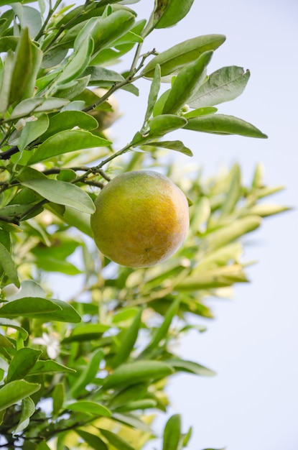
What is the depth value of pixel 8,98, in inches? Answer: 19.8 inches
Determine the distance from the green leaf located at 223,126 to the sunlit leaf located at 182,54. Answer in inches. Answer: 2.5 inches
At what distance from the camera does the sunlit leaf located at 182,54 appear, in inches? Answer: 23.2 inches
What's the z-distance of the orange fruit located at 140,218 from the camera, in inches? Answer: 23.0 inches
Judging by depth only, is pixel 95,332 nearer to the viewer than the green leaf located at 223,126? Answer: no
